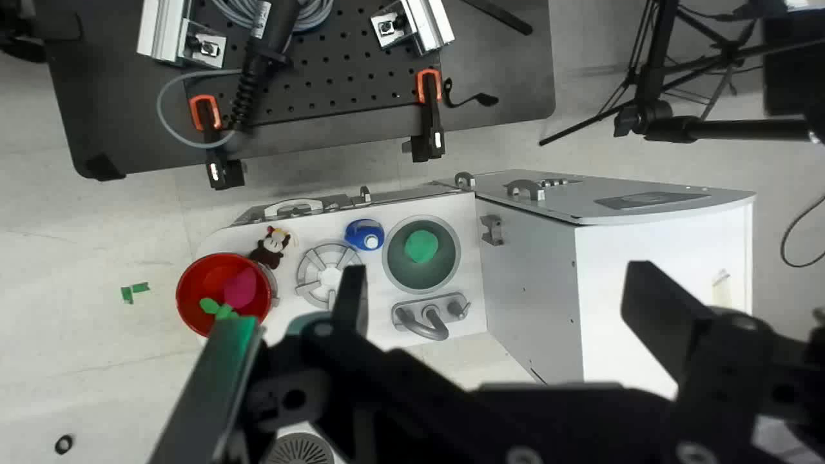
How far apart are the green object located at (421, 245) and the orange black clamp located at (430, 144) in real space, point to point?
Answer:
Looks like 41.1cm.
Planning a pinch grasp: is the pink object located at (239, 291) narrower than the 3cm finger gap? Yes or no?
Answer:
no
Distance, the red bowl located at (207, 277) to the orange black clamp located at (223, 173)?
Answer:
37.0cm or so.
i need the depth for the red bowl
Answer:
Somewhere near 84.7cm.
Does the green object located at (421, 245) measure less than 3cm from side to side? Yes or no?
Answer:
no
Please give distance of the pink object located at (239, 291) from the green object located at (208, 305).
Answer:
Around 5.9cm, point to point.
